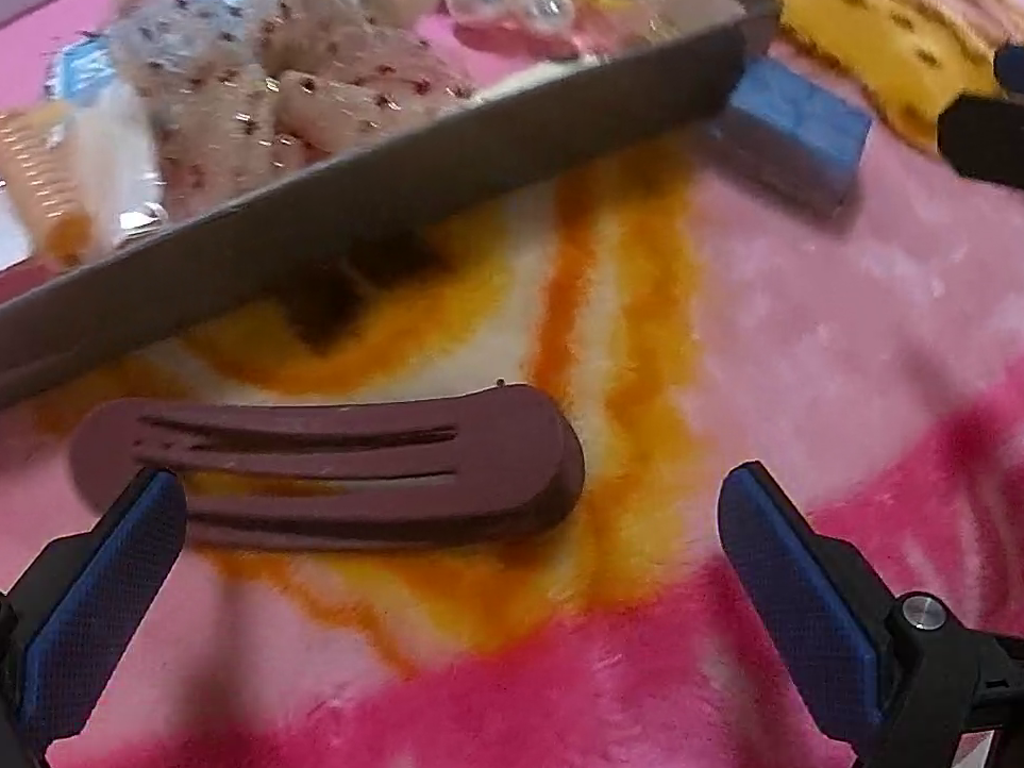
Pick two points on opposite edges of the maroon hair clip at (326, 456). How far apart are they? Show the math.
Real size ≈ 3.1 cm
Edge pixels: (324, 405), (330, 551)
Apparent size = √((330 - 324)² + (551 - 405)²) = 146 px
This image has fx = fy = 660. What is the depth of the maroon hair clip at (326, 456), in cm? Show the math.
Distance from the camera = focal length · real size / apparent size = 660 · 3.1 / 146 = 14.0 cm
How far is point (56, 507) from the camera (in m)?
0.132
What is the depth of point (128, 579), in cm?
8.5
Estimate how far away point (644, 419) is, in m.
0.141
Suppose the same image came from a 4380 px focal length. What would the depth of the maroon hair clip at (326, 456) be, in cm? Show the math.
Distance from the camera = focal length · real size / apparent size = 4380 · 3.1 / 146 = 93.0 cm
